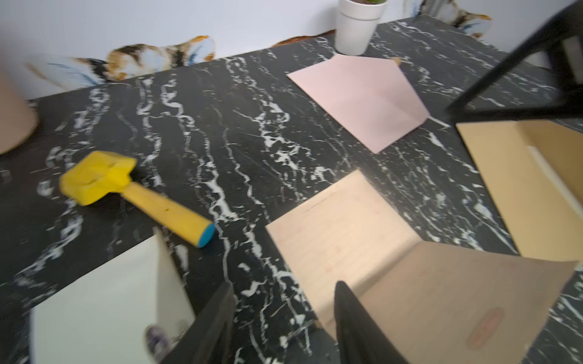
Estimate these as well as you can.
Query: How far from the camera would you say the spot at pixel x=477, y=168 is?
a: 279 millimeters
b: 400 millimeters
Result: a: 279 millimeters
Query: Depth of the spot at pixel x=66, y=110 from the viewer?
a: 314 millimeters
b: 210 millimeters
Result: a: 314 millimeters
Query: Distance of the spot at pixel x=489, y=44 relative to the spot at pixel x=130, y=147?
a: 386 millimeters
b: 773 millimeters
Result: b: 773 millimeters
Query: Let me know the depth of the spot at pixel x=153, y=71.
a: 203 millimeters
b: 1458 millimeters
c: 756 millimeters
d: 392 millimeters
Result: d: 392 millimeters
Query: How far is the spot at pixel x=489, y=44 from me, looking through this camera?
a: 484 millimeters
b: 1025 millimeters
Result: a: 484 millimeters
